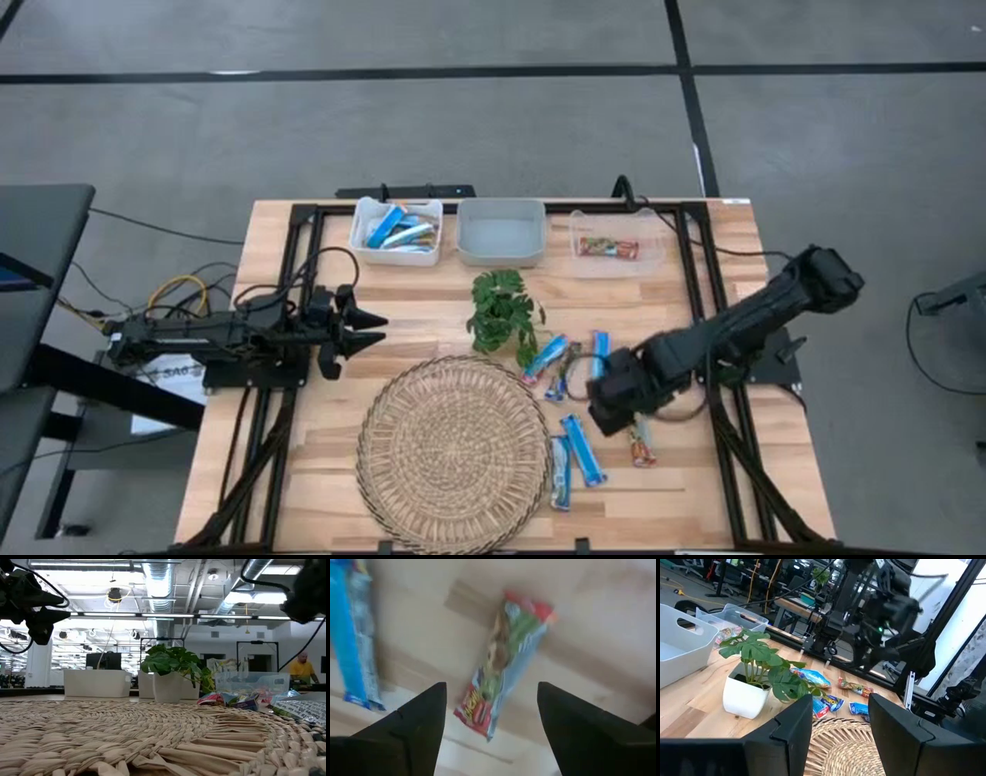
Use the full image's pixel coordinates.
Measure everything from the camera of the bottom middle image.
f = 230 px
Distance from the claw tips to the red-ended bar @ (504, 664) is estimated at 8 centimeters.
